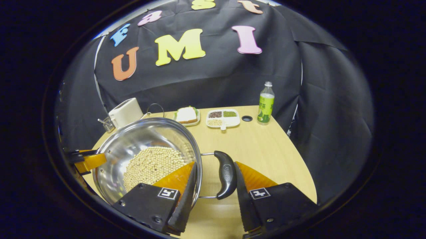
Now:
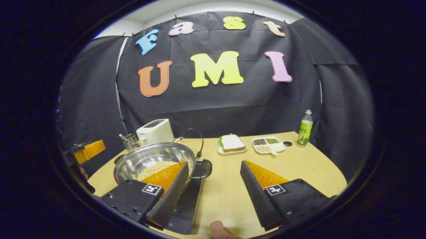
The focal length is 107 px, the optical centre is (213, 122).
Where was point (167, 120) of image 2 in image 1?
[134, 98]
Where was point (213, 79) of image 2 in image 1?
[175, 56]
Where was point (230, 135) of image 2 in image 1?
[188, 107]
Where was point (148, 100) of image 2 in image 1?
[121, 84]
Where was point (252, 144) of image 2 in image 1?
[206, 117]
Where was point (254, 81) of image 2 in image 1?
[217, 54]
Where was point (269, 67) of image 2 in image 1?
[235, 40]
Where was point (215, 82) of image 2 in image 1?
[176, 59]
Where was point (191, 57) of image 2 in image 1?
[156, 40]
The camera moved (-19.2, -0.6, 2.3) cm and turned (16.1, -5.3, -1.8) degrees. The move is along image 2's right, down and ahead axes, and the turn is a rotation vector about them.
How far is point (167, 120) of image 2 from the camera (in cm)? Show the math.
Same point in image 1: (134, 98)
Lens distortion: too large to triangulate
Estimated depth ≈ 60.8 cm
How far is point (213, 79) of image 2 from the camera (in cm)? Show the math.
Same point in image 1: (175, 56)
Lens distortion: too large to triangulate
Estimated depth ≈ 69.9 cm
